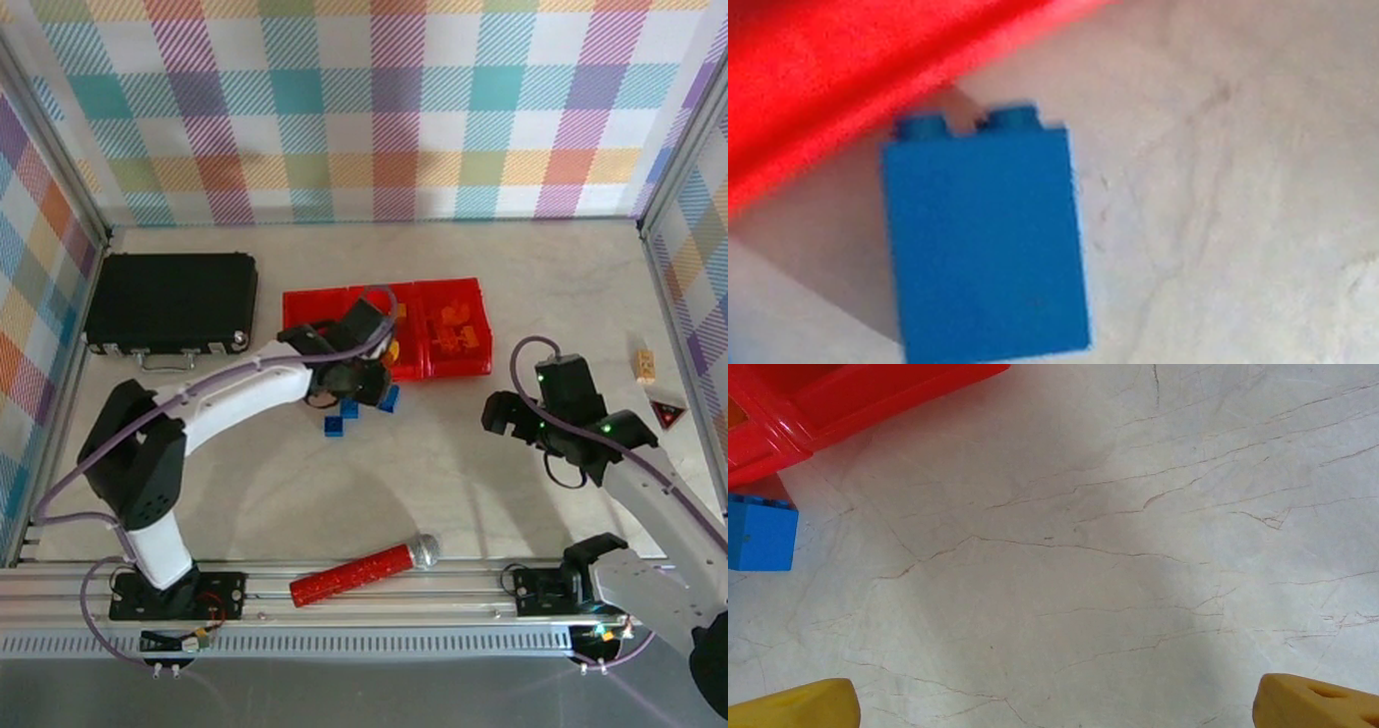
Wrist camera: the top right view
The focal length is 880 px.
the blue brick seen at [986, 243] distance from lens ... 144 millimetres
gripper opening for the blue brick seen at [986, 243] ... 32 millimetres
